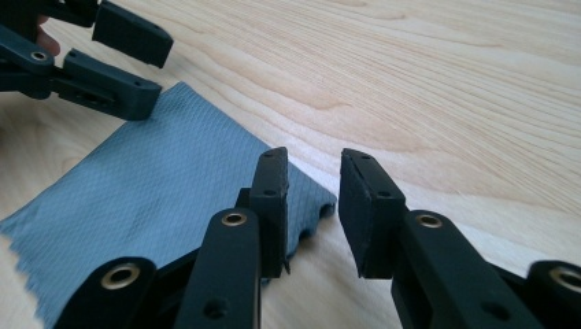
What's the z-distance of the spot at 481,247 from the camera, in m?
approx. 0.121 m

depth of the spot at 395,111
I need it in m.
approx. 0.166 m

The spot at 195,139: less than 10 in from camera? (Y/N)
Y

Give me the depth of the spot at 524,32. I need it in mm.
approx. 191 mm

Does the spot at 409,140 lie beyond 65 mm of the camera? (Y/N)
Y

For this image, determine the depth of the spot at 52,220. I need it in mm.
approx. 149 mm

